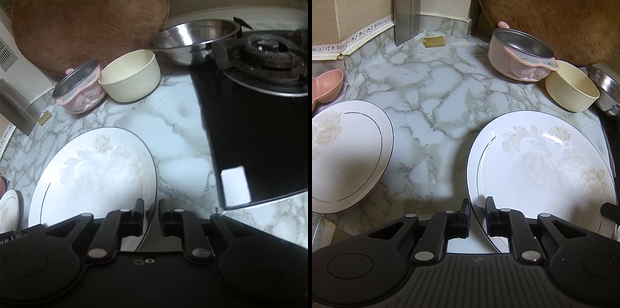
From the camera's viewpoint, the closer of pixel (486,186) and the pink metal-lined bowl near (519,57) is pixel (486,186).
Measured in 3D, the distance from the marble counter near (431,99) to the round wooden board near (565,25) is 34.6 centimetres.
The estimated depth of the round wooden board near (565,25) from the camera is 29.2 centimetres.
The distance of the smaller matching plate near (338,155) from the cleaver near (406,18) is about 32.7 centimetres.
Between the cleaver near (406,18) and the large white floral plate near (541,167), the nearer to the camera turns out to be the large white floral plate.
